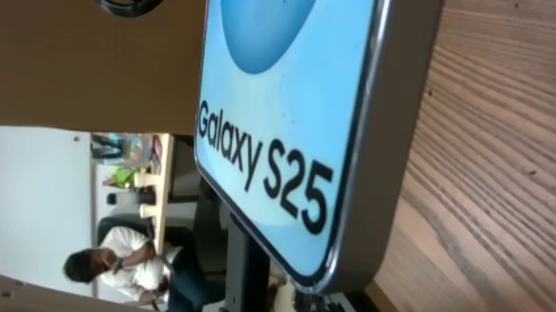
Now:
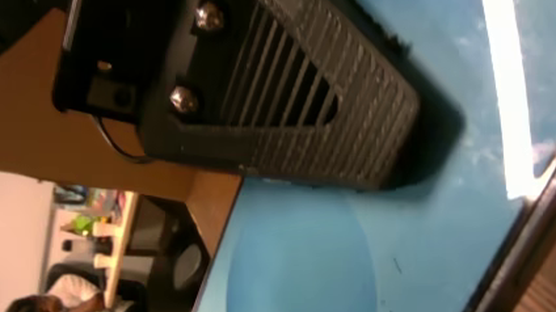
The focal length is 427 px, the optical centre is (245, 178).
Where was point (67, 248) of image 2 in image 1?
[112, 201]
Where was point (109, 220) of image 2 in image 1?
[148, 170]
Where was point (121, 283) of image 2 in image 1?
[168, 230]
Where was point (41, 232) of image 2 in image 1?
[85, 189]
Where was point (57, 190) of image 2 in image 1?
[93, 146]
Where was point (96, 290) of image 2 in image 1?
[145, 239]
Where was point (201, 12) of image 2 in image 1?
out of view
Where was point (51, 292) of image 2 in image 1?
[104, 245]
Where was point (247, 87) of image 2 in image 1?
out of view
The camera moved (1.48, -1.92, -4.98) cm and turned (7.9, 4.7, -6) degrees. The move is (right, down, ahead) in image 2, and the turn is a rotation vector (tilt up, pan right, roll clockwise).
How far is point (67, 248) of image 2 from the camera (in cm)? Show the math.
Same point in image 1: (112, 201)
Lens distortion: small
Without the rotation = (112, 201) rotated by (-7.9, -4.7, 6) degrees = (65, 246)
Parallax in x = 65 - 67 = -2 px, too small to triangulate
Depth ≈ 253.7 cm
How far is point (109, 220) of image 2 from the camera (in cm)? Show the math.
Same point in image 1: (148, 170)
Lens distortion: small
Without the rotation = (148, 170) rotated by (-7.9, -4.7, 6) degrees = (108, 217)
Parallax in y = 217 - 220 = -3 px, too small to triangulate
Depth ≈ 236.7 cm
